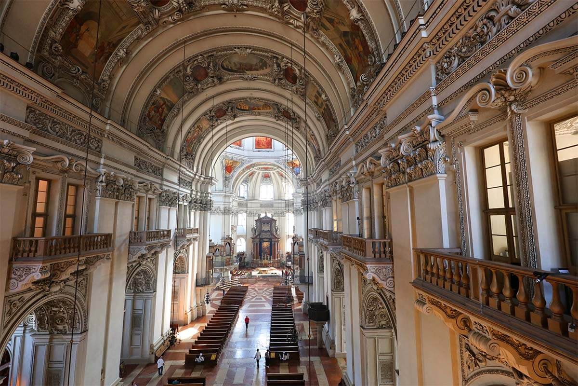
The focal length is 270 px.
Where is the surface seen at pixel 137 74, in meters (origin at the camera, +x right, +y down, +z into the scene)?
(-6.10, -4.77, 10.80)

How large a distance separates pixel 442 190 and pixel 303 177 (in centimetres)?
2156

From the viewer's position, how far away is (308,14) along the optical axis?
8805 millimetres

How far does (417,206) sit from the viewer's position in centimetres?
507

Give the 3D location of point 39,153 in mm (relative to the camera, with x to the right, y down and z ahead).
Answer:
(-6429, -1011, 6926)

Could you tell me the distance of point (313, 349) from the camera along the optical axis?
1446 cm

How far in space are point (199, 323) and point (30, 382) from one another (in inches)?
447

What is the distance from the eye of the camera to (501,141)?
363 centimetres

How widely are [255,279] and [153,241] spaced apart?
21.1 meters

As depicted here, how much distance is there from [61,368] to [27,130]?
715 centimetres

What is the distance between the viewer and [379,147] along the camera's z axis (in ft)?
23.4

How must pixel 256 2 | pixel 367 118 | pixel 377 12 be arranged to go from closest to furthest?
pixel 377 12 < pixel 367 118 < pixel 256 2

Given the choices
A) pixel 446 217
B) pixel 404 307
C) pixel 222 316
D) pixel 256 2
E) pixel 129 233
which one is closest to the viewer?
pixel 446 217

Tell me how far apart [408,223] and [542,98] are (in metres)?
2.96

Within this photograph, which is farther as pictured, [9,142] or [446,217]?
[9,142]

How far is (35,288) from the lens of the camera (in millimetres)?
6738

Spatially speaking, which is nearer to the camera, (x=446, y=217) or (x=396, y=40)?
(x=446, y=217)

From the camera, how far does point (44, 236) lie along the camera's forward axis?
7.18m

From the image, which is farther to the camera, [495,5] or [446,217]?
[446,217]

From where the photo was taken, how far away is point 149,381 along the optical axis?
11.3 metres

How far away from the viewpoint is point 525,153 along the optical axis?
9.93ft

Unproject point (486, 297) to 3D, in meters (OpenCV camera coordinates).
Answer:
(2.13, 1.12, 2.90)

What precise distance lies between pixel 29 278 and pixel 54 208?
2.19 m
